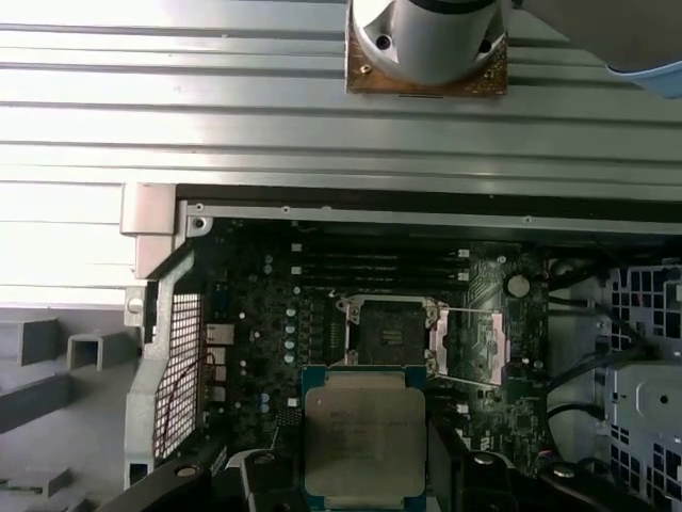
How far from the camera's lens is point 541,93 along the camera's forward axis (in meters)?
0.422

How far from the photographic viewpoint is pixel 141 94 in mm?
421

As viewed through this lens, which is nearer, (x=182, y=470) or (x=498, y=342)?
(x=182, y=470)

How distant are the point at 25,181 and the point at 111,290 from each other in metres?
0.141

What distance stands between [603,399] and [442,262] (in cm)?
20.4

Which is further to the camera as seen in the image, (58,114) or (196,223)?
(58,114)

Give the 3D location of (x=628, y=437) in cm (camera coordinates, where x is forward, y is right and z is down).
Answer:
(36.1, 25.0, 15.3)

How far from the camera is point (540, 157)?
419mm

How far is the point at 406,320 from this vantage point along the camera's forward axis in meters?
0.383

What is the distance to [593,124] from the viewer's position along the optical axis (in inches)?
16.54

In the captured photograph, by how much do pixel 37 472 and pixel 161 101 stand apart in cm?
37.1

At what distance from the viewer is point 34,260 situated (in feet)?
1.347

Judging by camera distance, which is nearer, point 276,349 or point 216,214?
point 216,214

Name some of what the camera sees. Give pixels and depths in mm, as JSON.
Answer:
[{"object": "cpu", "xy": [363, 442], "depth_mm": 148}, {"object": "motherboard", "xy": [266, 319], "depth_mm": 385}]

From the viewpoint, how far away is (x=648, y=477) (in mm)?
337

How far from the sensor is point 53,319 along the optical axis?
1.294 feet

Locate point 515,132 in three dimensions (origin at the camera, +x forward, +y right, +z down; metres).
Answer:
(0.420, 0.176, -0.127)

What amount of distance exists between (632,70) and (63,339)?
55.8 cm
